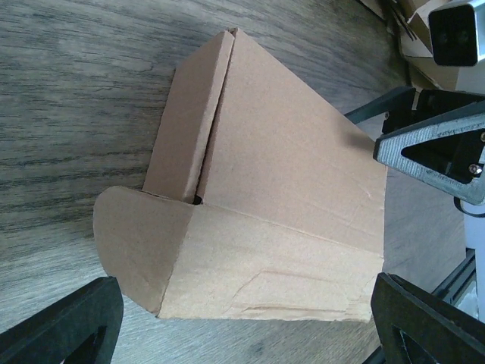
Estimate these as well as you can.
Would the tool's pointing direction hit within 5 centimetres of the box seen at [282, 240]? (yes/no)
Yes

What's the forward offset of the box seen at [282, 240] from the fingertips along the tool axis? Round it. Don't use digits.
Six centimetres

